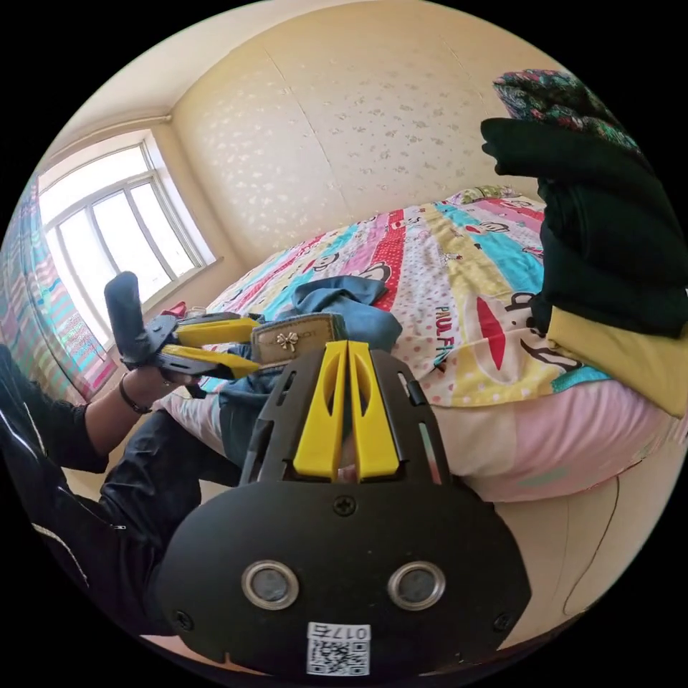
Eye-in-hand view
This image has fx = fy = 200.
Give the depth of pixel (294, 390) relative to the camera.
9 cm

Give the depth of pixel (193, 469) relative to the camera.
46 cm

Give the depth of pixel (484, 476) relative to the camera.
15 cm

Give the depth of pixel (303, 205) relative to the camera.
155 cm

Give the depth of pixel (328, 232) relative to the camera.
166 cm

Give the depth of pixel (282, 448) relative to the camera.
6 cm

I want to know how far pixel (340, 235) is from the camera.
135 cm

